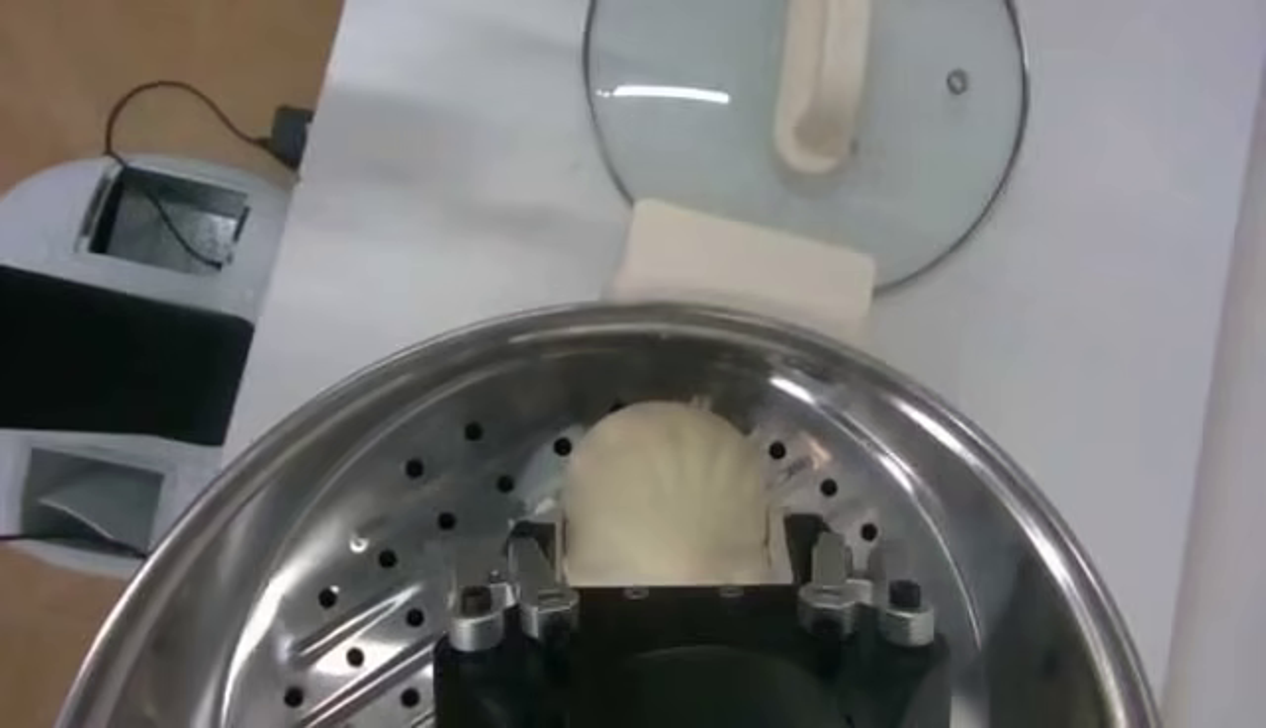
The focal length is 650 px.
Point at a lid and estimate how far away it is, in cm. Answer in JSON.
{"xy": [895, 88], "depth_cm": 40.8}
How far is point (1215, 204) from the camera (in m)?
0.424
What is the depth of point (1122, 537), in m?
0.406
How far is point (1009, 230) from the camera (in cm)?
41.2
